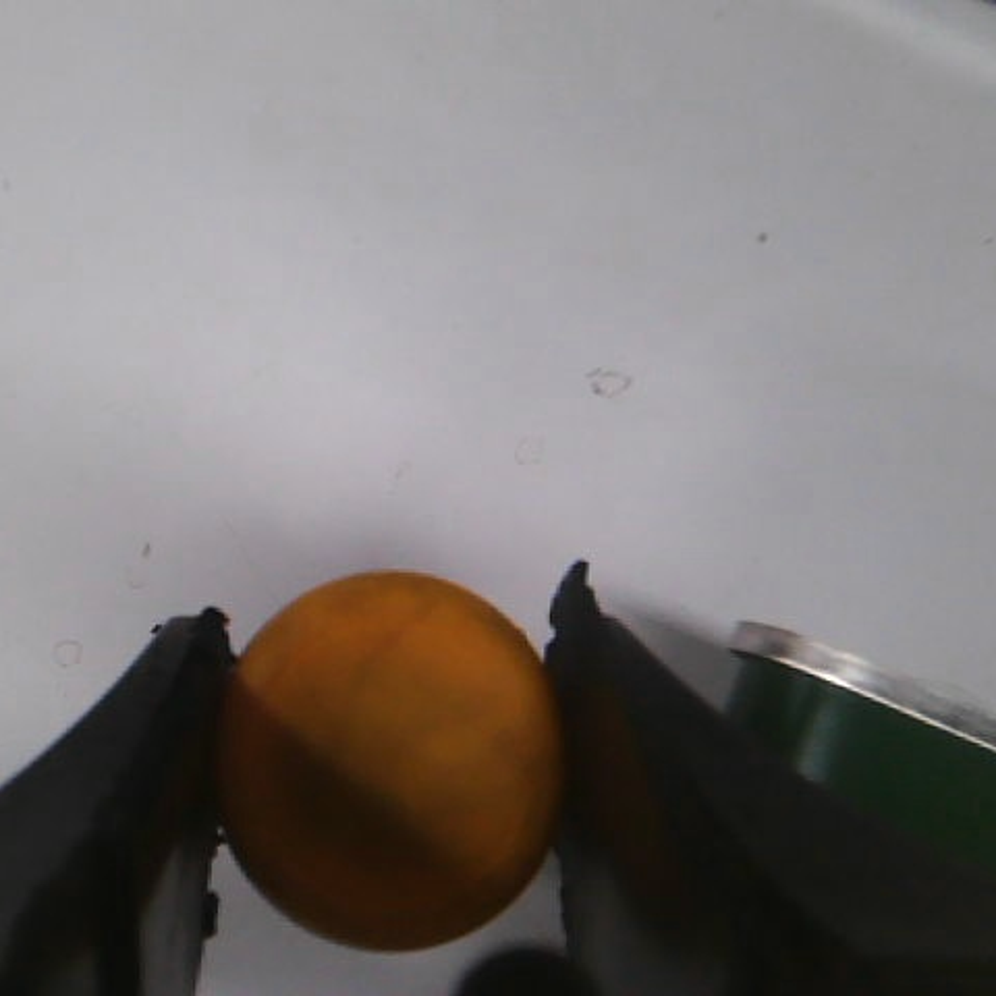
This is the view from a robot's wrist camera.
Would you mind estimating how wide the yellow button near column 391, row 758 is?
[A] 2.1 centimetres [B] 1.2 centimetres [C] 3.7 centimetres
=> C
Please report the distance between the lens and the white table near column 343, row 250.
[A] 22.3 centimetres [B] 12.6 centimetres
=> A
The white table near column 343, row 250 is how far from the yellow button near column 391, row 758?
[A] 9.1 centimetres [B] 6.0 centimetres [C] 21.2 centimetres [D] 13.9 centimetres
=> D
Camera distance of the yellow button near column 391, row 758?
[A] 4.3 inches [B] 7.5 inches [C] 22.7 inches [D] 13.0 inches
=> A
